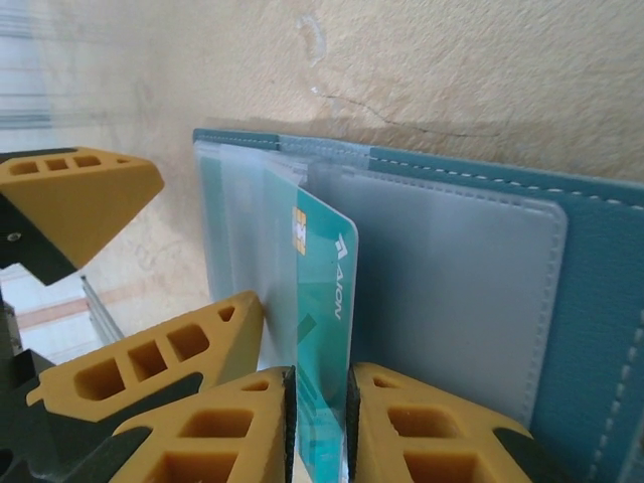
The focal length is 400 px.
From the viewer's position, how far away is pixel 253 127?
0.457 feet

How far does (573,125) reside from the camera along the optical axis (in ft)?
0.209

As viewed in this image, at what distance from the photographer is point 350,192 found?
0.318ft

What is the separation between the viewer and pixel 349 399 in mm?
87

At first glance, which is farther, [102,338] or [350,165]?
[102,338]

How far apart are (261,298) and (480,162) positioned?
3.50 inches

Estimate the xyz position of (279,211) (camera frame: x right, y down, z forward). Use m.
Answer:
(-0.011, -0.008, 0.113)

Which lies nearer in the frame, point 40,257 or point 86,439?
point 86,439

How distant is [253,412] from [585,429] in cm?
5.5

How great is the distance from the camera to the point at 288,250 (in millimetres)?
110

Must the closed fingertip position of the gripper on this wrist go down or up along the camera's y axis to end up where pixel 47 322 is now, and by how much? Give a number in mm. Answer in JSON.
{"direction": "down", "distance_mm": 102}

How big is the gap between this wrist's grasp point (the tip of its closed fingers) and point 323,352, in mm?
7

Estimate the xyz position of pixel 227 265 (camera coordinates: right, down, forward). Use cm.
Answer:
(-3.9, 1.1, 16.8)

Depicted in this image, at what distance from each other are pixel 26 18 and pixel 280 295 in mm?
635

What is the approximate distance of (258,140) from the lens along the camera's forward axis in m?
0.133

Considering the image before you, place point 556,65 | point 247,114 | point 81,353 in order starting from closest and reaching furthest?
1. point 556,65
2. point 247,114
3. point 81,353

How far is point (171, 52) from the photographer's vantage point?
179 millimetres

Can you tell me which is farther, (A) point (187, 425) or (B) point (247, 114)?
(B) point (247, 114)

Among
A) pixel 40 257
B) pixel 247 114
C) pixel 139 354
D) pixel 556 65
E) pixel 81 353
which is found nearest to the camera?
pixel 556 65

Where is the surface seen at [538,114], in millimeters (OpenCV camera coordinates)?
(38, -21, 67)

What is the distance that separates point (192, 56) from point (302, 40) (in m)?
0.075

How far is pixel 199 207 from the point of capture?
0.192m

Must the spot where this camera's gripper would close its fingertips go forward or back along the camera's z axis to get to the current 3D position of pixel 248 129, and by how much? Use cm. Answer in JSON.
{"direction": "forward", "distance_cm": 4.8}

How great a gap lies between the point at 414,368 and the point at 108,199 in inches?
6.30

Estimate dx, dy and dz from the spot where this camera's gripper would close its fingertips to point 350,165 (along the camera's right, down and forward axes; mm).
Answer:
(7, -52, 2)

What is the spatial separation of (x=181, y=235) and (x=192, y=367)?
0.424ft

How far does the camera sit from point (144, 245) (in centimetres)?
28.9
